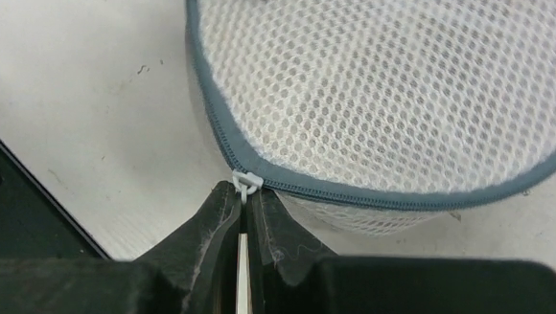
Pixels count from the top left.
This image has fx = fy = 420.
how far behind point (x=365, y=76), depth-wise, is point (x=538, y=190)? [meters] Leave out the unit.

0.120

how far behind point (x=361, y=66), depth-wise, is point (x=94, y=242)? [meters] Leave out the unit.

0.129

Tell me the distance from the viewpoint to point (x=500, y=39). [meters] Leave out the unit.

0.138

Distance of point (x=237, y=83) from camera < 0.26 m?

Yes

How far from the camera would you say point (x=360, y=86) is? [meters] Leave out the unit.

0.136

Work out how far point (x=500, y=39) is from point (x=94, y=242). [meters] Leave out the unit.

0.250

